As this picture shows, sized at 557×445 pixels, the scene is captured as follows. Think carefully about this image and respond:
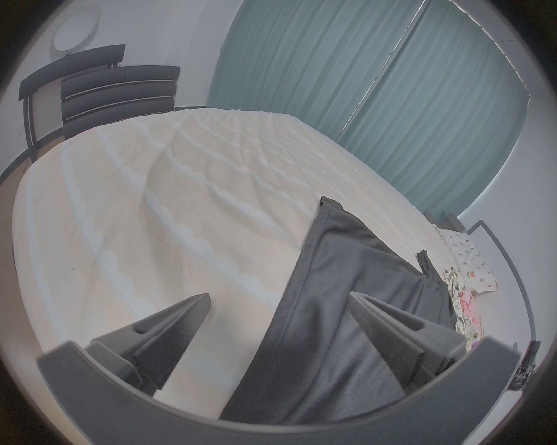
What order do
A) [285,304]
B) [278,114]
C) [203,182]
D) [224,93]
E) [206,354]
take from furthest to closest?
[224,93], [278,114], [203,182], [285,304], [206,354]

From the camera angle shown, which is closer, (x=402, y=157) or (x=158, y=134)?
(x=158, y=134)

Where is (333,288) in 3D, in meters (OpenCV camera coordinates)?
(0.064, 0.075, 0.159)

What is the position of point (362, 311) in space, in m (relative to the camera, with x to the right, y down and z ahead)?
(0.048, 0.050, 0.071)

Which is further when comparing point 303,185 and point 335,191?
point 335,191

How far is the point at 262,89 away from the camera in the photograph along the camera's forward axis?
136.5 cm

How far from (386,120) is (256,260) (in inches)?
65.21

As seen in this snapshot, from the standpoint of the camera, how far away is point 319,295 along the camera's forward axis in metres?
0.15

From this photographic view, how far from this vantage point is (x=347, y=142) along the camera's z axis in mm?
1287

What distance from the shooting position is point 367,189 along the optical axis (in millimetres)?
537

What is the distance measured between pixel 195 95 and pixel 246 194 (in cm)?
242.6

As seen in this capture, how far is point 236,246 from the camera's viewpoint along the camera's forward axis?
0.15 m

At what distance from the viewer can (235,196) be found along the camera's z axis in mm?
202

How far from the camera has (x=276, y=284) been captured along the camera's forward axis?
0.472 feet

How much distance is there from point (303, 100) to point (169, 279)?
5.790 ft

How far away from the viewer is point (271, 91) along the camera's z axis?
4.391 ft

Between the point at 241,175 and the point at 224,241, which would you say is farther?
the point at 241,175

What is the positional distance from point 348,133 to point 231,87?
1.55 meters

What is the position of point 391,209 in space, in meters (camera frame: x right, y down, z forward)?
(0.463, -0.055, 0.525)

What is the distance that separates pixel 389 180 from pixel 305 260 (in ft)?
5.49

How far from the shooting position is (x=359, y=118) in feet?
3.69

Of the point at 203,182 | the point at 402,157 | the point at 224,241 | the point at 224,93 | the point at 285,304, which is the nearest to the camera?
the point at 285,304

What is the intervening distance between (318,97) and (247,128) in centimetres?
130.4
